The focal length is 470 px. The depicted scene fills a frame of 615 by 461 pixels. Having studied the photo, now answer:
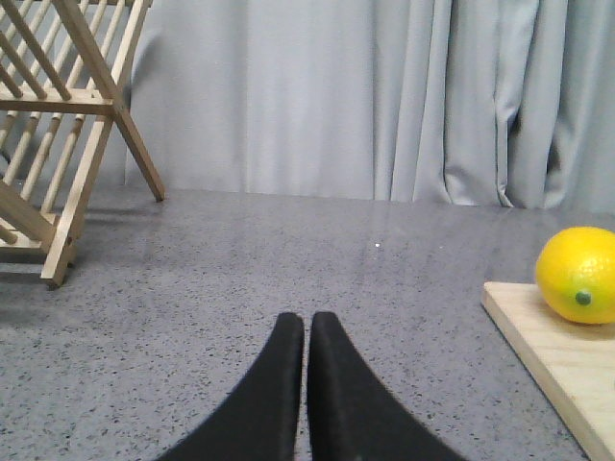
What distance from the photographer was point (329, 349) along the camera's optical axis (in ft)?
0.296

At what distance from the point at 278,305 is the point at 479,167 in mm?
437

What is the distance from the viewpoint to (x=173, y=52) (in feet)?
2.131

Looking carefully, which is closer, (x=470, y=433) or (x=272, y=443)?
(x=272, y=443)

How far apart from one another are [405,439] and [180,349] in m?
0.274

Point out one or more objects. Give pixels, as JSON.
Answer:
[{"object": "wooden drying rack", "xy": [58, 126]}]

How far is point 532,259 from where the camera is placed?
0.504 metres

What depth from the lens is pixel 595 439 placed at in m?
0.233

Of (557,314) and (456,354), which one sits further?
(557,314)

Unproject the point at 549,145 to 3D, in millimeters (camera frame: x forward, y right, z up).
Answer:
(673, 339, 92)

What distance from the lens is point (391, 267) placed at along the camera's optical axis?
0.464m

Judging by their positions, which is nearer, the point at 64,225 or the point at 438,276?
the point at 64,225

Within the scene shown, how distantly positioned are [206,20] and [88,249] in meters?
0.349

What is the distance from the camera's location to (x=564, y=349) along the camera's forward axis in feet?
0.997

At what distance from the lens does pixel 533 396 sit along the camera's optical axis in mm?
285

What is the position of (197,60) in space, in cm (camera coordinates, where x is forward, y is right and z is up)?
(65.6, -15.2, 20.7)

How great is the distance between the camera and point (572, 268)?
0.313 m
